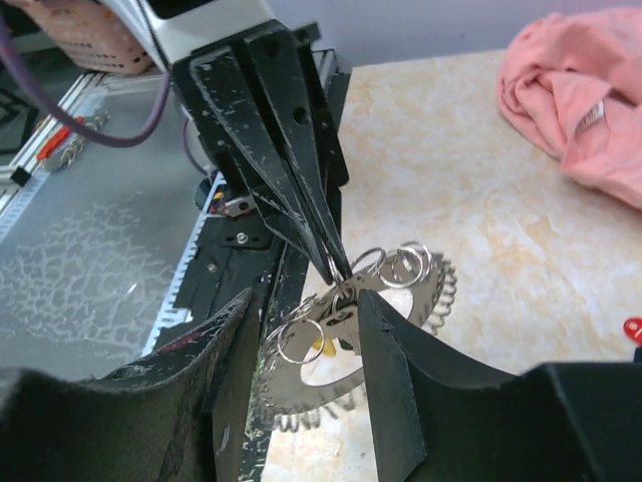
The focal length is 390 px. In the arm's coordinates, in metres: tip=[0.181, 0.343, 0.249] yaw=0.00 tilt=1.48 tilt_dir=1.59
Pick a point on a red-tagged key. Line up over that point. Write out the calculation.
Red-tagged key: at (634, 323)
Where the gripper would land: (374, 420)
Gap right in the picture ≈ 0.227 m
Gap up in the picture ≈ 0.064 m
Picture right, in the arm's axes = (cos(yaw), sin(yaw)) = (cos(0.00), sin(0.00)) = (1.000, 0.000)
Picture up, in the arm's axes = (-sin(yaw), cos(yaw)) = (0.000, 1.000)
Move = gap right × picture right + gap up × picture up = 0.227 × (1.000, 0.000) + 0.064 × (0.000, 1.000) = (0.227, 0.064) m
Target = tip + move = (0.181, 0.343) + (0.227, 0.064) = (0.408, 0.407) m
Length of the move = √(0.227² + 0.064²) = 0.236 m
Lined up to begin with (within 0.02 m)? 0.236 ≥ 0.02, so no
